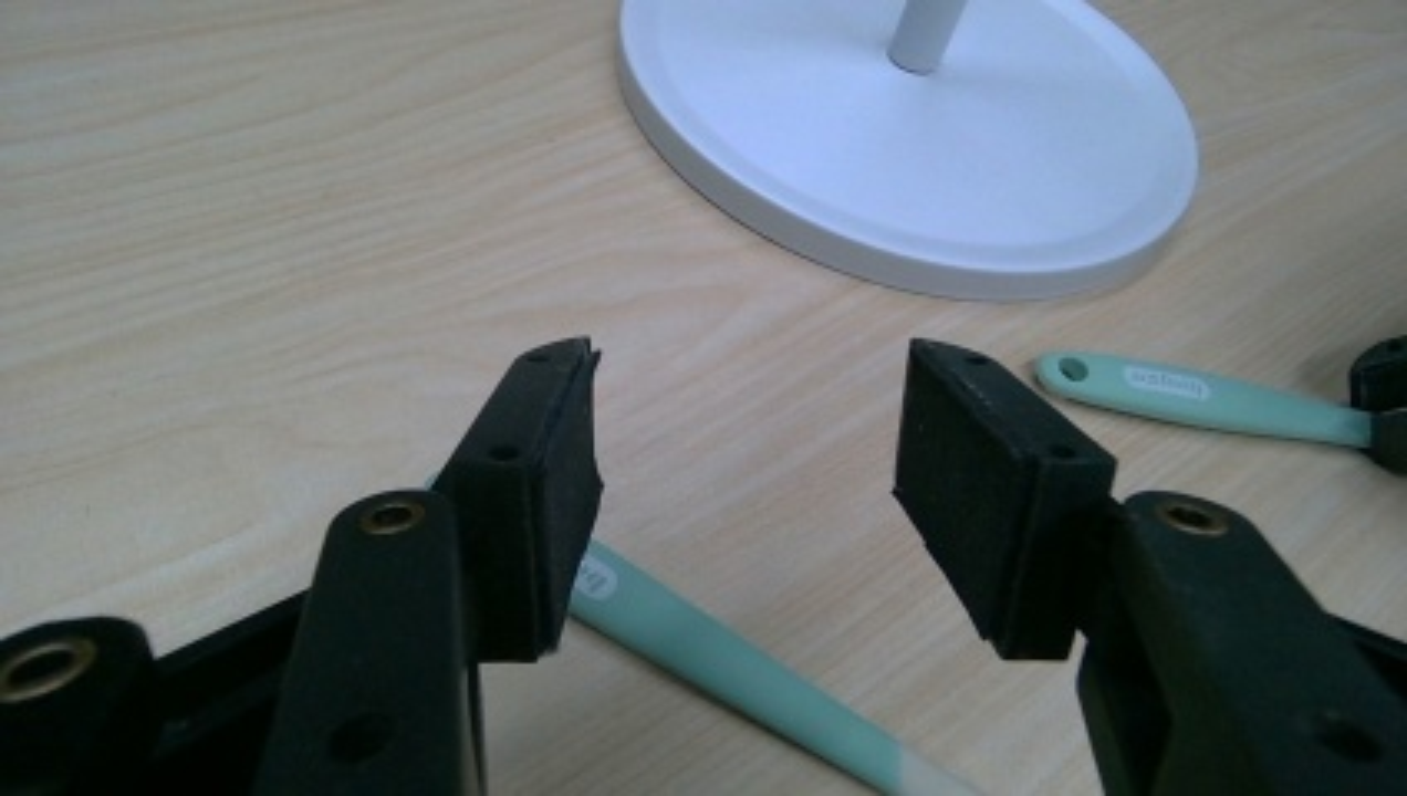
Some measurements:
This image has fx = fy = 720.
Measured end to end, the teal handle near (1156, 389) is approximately 3.8 inches.
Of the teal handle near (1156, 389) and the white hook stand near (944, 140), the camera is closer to the teal handle.
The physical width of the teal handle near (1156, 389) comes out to 0.6 inches.
